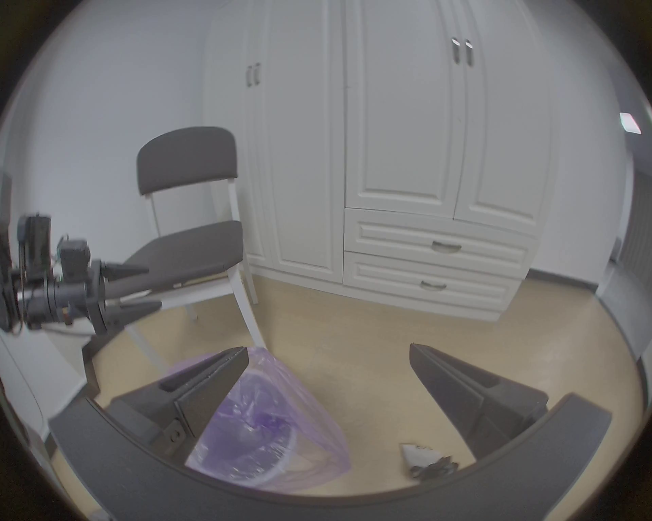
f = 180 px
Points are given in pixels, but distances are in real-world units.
**Question:** what is distance between pixel x=201, y=370 and pixel x=405, y=175
Tell me briefly.
**Answer:** That's roughly 0.659 m.

**Question:** Given pixel x=404, y=362 and pixel x=443, y=297, return the one farther from the camera. Tell me briefly.
**Answer:** pixel x=443, y=297

**Question:** What is the depth value of pixel x=433, y=152? Tell me briefly.
**Answer:** About 0.458 m from the camera.

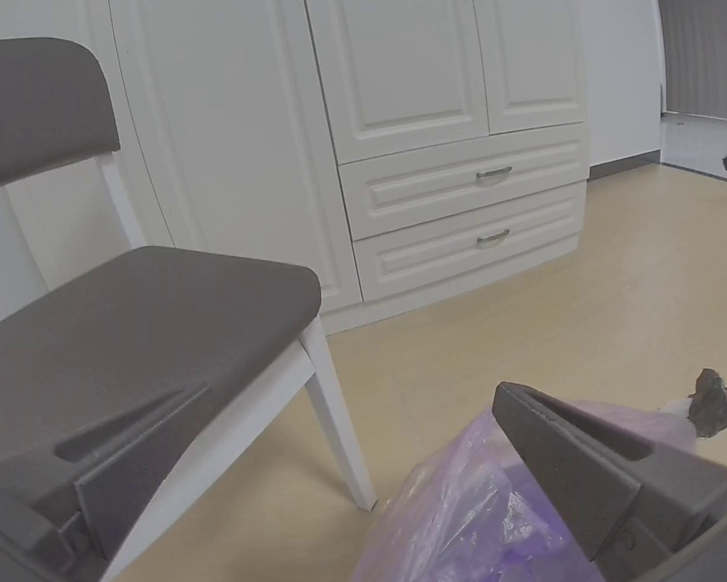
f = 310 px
**Question:** what is distance between pixel x=626, y=159 and pixel x=371, y=436
Tell me briefly.
**Answer:** That's roughly 2.215 m.

**Question:** Given pixel x=626, y=159 and pixel x=371, y=436, return the one farther from the camera. Tell me briefly.
**Answer:** pixel x=626, y=159

**Question:** What is the depth value of pixel x=200, y=21? Tell me briefly.
**Answer:** About 0.410 m from the camera.

